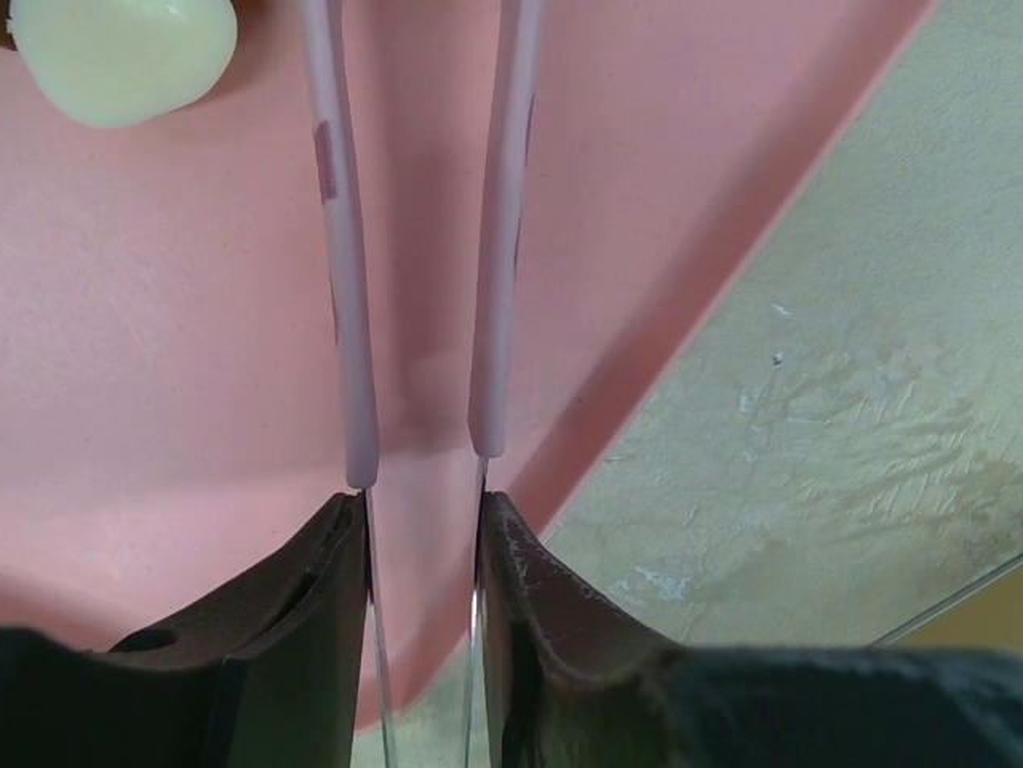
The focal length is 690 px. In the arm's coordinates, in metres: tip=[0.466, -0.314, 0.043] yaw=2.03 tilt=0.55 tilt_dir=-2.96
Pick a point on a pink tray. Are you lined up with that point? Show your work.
Pink tray: at (58, 440)
Where the gripper would land: (414, 468)
Offset right in the picture ≈ -0.079 m
Offset up in the picture ≈ 0.011 m
Picture right, in the arm's axes = (cos(yaw), sin(yaw)) = (cos(2.03), sin(2.03)) = (-0.443, 0.896)
Picture up, in the arm's axes = (-sin(yaw), cos(yaw)) = (-0.896, -0.443)
Move = offset right × picture right + offset up × picture up = -0.079 × (-0.443, 0.896) + 0.011 × (-0.896, -0.443) = (0.025, -0.076) m
New position = tip + move = (0.466, -0.314) + (0.025, -0.076) = (0.491, -0.390) m
Distance to move = √(0.025² + (-0.076)²) = 0.080 m
Lined up (within 0.02 m)? 0.080 ≥ 0.02, so no
